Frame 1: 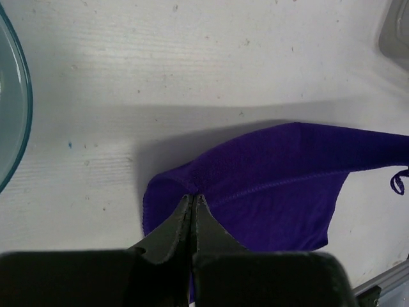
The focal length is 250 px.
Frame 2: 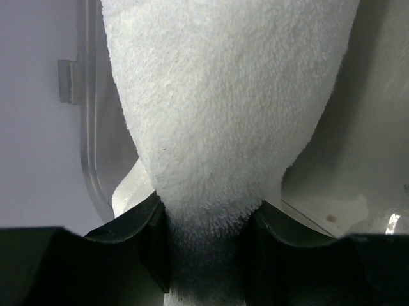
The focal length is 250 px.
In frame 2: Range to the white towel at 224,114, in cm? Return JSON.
{"estimate_cm": 8.6}
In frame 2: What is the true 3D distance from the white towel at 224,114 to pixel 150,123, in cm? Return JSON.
{"estimate_cm": 3.0}
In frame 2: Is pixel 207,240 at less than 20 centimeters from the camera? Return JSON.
{"estimate": true}
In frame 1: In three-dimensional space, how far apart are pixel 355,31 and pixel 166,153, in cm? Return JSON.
{"estimate_cm": 27.2}
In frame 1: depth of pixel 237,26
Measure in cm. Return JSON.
{"estimate_cm": 22.4}
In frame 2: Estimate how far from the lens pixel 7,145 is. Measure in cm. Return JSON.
{"estimate_cm": 17.3}
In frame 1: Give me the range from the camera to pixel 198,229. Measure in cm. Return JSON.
{"estimate_cm": 9.2}
